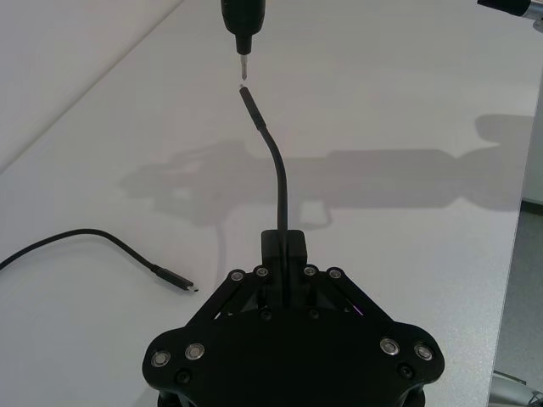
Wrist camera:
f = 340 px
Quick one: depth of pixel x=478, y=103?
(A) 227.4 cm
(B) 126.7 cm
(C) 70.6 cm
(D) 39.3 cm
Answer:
(D) 39.3 cm
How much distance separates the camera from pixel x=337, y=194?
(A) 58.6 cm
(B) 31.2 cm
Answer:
(B) 31.2 cm
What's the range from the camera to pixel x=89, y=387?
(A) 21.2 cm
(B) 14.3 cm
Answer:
(A) 21.2 cm
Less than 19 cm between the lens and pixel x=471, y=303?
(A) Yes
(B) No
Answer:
(B) No
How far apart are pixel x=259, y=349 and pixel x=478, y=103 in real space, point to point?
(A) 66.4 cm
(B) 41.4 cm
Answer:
(B) 41.4 cm
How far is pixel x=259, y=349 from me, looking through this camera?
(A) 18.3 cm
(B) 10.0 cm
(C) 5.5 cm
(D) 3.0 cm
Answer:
(B) 10.0 cm
